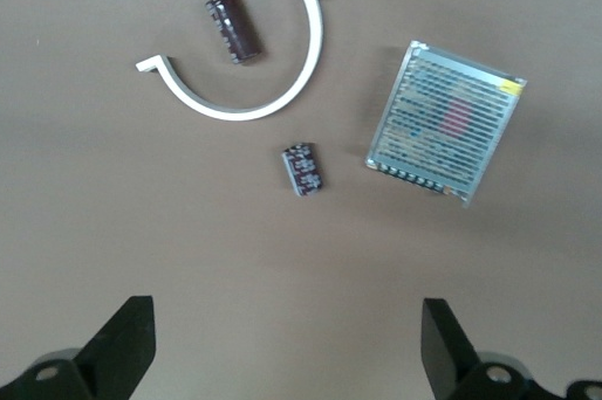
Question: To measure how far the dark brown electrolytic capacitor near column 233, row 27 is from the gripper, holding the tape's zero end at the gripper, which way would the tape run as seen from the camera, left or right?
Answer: Left

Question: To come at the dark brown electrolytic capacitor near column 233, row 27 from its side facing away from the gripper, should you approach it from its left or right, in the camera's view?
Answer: Left

